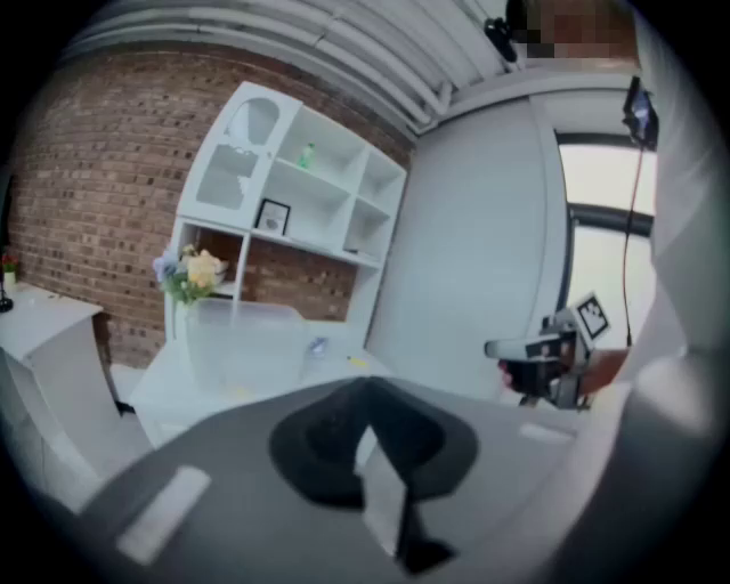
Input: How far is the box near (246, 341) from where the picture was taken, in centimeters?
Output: Roughly 39.2 centimeters
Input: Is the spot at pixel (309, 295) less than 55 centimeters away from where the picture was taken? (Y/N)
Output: N
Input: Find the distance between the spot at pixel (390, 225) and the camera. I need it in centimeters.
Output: Roughly 98.0 centimeters
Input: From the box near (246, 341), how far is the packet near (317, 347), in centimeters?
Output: Roughly 44.4 centimeters
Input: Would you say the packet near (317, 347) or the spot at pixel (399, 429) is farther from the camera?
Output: The packet near (317, 347)
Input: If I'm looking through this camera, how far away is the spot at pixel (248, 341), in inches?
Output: Roughly 15.5 inches
